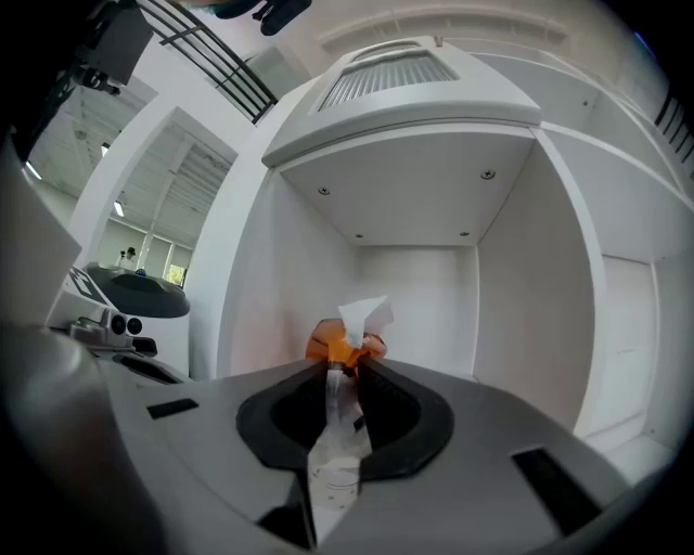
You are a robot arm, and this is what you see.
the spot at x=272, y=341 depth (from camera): 0.177m
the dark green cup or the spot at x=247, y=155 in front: Dark green cup not visible
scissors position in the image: Scissors not found
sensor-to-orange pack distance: 0.100m
